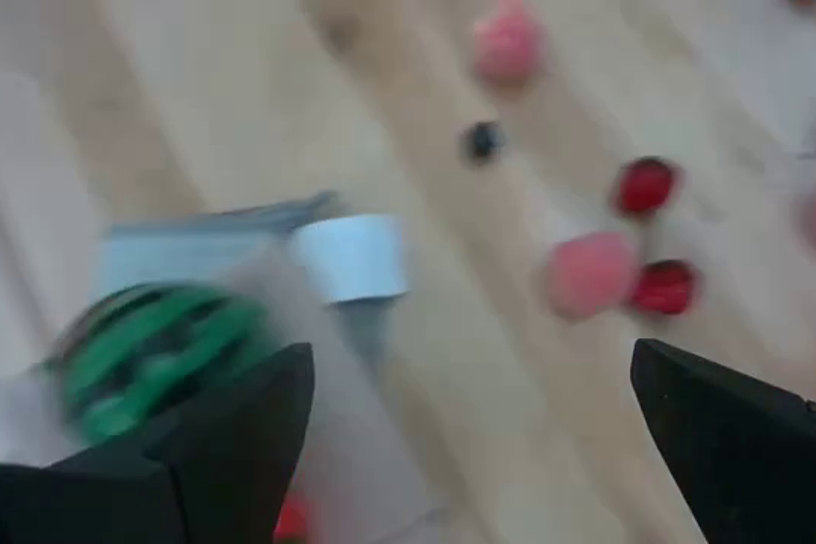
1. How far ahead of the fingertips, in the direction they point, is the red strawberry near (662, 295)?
6.8 centimetres more.
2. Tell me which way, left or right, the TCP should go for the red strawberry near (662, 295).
Going by the photo, right.
